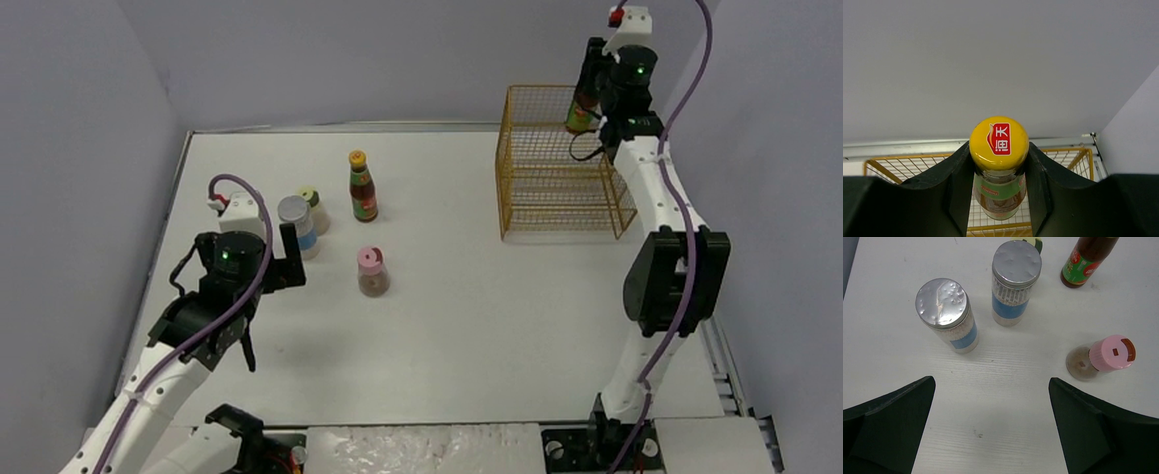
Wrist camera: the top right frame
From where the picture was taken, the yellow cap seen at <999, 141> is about 10.5 cm away.
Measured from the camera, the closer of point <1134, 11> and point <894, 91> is point <1134, 11>.
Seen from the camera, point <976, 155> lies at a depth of 10.1 cm.
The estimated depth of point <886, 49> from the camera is 26.5 cm.
